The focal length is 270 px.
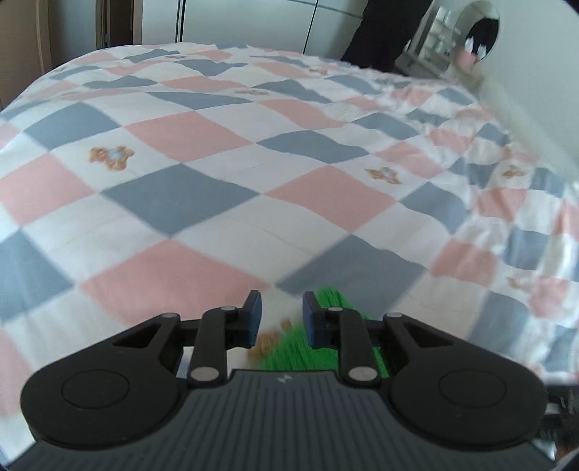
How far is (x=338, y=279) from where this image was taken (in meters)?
0.311

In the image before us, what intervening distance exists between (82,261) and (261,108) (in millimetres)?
435

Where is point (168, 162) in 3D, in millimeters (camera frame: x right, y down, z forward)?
(-172, -101, 368)

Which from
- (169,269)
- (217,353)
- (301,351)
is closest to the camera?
(217,353)

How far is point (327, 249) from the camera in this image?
33.5 centimetres

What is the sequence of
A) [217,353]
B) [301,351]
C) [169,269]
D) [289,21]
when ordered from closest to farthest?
[217,353] → [301,351] → [169,269] → [289,21]

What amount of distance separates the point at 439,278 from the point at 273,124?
1.315 feet

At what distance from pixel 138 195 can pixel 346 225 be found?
0.946 feet

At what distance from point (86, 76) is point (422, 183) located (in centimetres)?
89.9

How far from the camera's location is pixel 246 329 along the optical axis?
0.305 ft

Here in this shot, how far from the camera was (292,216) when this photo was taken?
0.355 metres

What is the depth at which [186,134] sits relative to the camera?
16.11 inches

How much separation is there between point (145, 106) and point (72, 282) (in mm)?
333

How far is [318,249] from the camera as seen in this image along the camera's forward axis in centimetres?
33.2

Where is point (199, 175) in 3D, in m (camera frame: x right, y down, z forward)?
(-0.121, -0.079, 0.369)

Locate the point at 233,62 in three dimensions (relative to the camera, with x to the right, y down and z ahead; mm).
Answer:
(-153, -508, 690)

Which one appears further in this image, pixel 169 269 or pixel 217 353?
pixel 169 269

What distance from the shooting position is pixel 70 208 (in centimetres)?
27.4

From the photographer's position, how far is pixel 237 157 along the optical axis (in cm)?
41.1

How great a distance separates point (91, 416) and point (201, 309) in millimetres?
230

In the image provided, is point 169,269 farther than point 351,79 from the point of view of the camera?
No

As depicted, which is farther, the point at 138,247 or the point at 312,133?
the point at 312,133

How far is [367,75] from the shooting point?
864 mm
